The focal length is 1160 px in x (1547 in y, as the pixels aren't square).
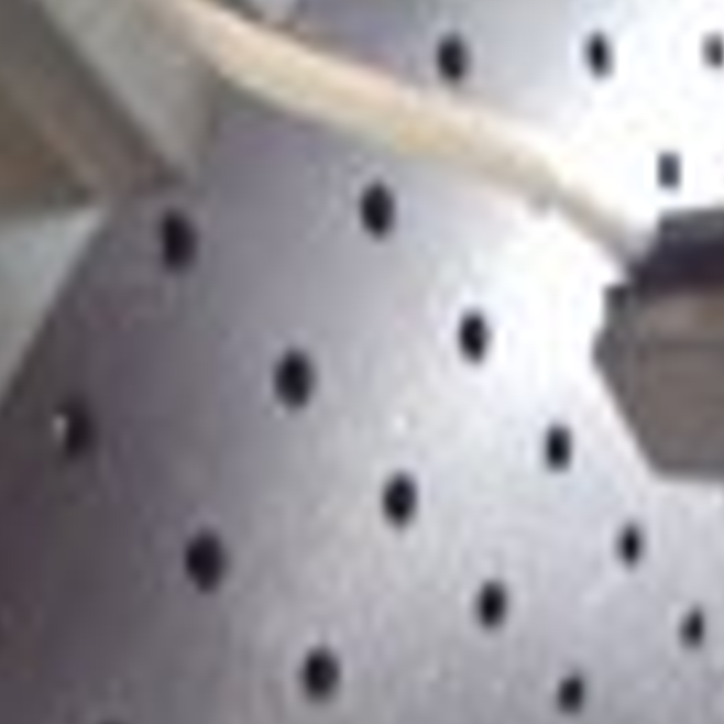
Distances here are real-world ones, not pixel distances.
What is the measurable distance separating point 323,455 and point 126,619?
0.119 ft

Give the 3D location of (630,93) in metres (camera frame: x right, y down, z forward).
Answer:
(0.051, -0.038, 0.212)

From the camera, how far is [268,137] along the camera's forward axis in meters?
0.169

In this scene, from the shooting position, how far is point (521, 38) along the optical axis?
0.196 metres

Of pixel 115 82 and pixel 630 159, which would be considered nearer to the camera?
pixel 115 82

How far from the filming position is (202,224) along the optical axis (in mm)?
163

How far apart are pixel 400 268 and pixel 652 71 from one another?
6.7cm

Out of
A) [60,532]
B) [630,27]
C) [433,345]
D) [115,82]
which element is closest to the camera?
[115,82]

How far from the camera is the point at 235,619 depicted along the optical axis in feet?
0.551

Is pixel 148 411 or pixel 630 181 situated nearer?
pixel 148 411

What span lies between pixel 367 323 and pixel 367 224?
1.6 cm

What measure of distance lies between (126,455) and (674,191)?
118mm

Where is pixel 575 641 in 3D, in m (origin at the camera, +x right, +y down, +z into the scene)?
(0.039, 0.039, 0.207)

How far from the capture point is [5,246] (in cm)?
14.3

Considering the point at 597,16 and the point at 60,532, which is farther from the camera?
the point at 597,16

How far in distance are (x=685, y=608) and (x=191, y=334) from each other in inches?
4.55

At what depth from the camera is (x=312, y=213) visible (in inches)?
6.83

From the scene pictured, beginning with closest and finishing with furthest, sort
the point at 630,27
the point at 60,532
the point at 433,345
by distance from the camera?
1. the point at 60,532
2. the point at 433,345
3. the point at 630,27

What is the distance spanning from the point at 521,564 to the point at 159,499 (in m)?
0.069

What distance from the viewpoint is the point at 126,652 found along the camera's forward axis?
0.158m

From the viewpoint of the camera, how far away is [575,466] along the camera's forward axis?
20.6cm

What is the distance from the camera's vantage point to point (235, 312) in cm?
16.7

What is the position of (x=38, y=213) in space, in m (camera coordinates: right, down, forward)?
(-0.042, -0.014, 0.145)
